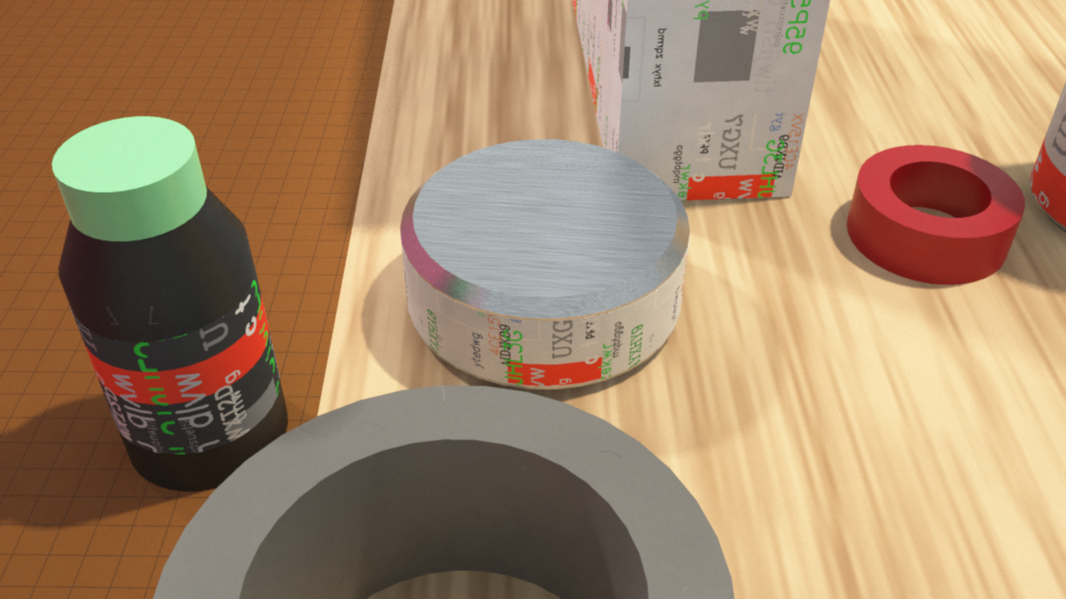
Depth to the bottle at (166, 304), please. 23.3 centimetres
The can at (545, 263) is how far from the camera? 28.8 centimetres
Check if the spot at pixel (742, 459) is closer to camera than the spot at pixel (594, 22). yep
Is the spot at pixel (108, 353) or the spot at pixel (532, 223) the nearer one? the spot at pixel (108, 353)
